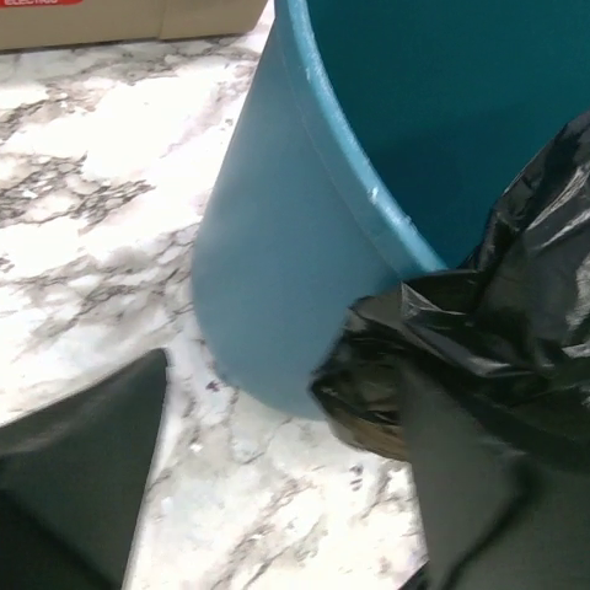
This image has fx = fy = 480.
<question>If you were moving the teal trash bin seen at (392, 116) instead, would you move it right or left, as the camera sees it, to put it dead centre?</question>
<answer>Left.</answer>
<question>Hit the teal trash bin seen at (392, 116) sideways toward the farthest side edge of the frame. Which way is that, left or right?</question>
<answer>Left.</answer>
